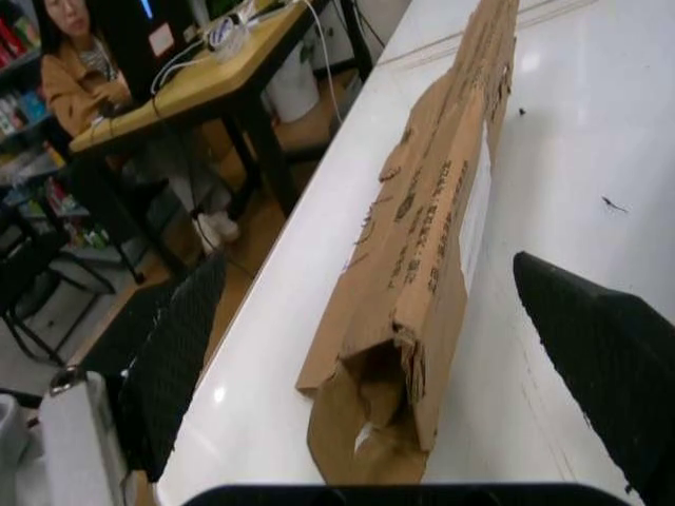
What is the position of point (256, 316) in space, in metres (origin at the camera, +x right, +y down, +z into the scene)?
(-0.057, 0.033, 0.249)

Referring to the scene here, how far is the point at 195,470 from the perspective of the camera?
0.20 metres

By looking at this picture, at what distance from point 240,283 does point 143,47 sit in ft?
2.81

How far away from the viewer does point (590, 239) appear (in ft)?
0.57

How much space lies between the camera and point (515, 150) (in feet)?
0.76

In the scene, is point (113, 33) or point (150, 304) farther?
point (113, 33)

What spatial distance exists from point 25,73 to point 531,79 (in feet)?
8.24

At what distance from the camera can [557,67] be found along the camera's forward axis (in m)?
0.26

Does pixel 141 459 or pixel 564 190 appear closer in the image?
pixel 141 459

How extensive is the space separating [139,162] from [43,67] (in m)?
0.43

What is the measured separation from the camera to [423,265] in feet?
0.38

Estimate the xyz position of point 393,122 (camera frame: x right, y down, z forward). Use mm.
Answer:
(56, -95, 323)

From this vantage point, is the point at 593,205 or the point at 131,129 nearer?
the point at 593,205

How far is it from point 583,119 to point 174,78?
127.4cm

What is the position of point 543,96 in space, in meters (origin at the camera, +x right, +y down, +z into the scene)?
(0.155, -0.089, 0.251)

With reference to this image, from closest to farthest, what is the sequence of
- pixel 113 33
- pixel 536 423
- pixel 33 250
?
pixel 536 423 → pixel 113 33 → pixel 33 250

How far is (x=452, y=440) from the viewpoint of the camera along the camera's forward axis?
14.8cm

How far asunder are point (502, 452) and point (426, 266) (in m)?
0.07

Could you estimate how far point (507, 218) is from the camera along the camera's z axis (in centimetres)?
20.2

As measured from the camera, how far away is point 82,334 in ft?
6.54

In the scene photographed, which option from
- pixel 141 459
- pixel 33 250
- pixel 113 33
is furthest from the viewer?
pixel 33 250

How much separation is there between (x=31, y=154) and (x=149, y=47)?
5.822ft

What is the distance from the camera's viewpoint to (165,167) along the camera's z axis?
1.58m
